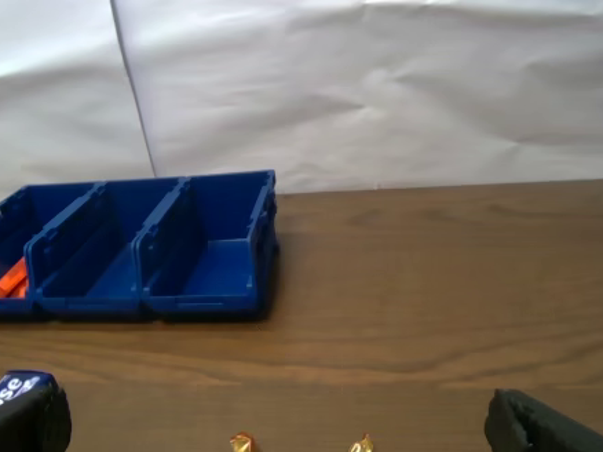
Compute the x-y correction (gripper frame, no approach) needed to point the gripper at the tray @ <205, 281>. left 82 millimeters / down 163 millimeters
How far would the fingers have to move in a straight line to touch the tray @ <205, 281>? approximately 354 millimeters
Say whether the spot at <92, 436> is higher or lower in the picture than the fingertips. lower
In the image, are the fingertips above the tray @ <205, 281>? no
